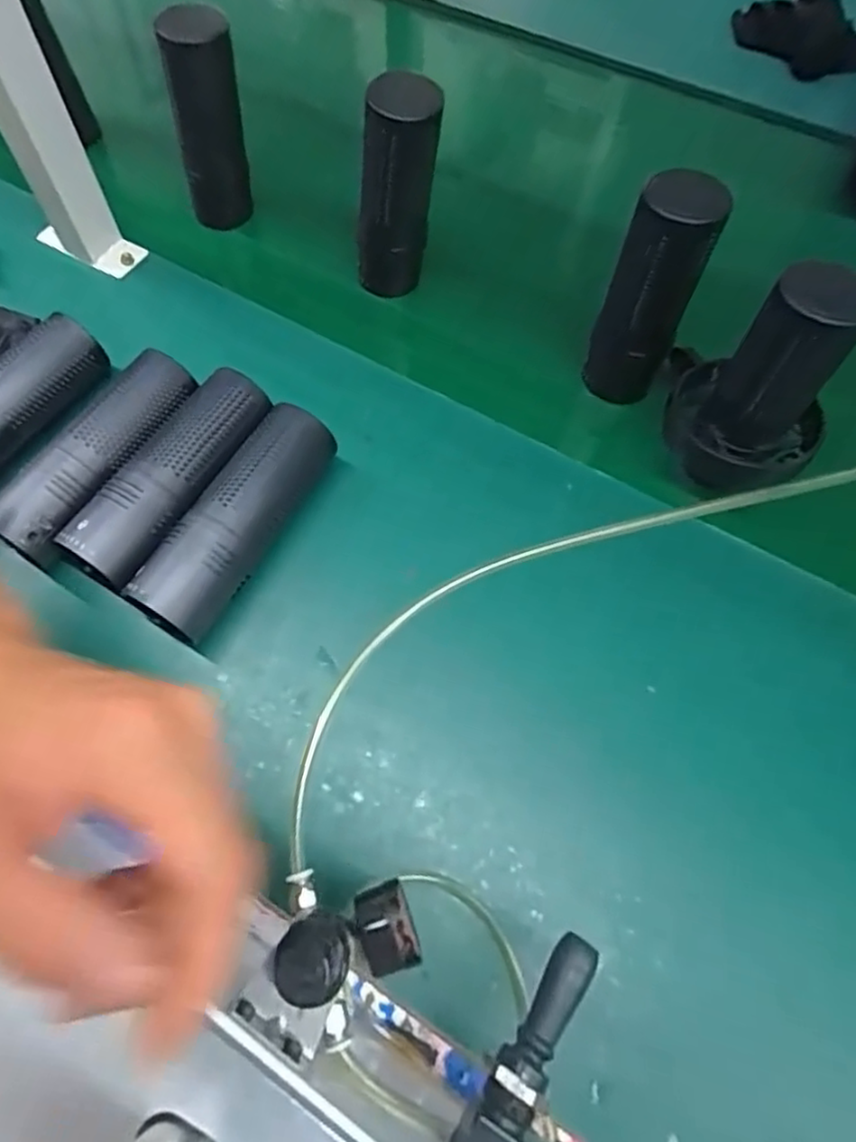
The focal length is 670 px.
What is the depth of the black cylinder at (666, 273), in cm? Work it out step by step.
Endpoints: (699, 172), (600, 399)
Physical size ≈ 17.4 cm
Size in pixels = sqrt((699 - 600)^2 + (399 - 172)^2) = 248 px
Depth = focal length * physical size / size in pixels = 670 * 17.4 / 248 = 47.0 cm
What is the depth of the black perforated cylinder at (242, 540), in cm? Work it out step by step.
Endpoints: (320, 420), (157, 623)
Physical size ≈ 17.3 cm
Size in pixels = sqrt((320 - 157)^2 + (623 - 420)^2) = 260 px
Depth = focal length * physical size / size in pixels = 670 * 17.3 / 260 = 44.6 cm
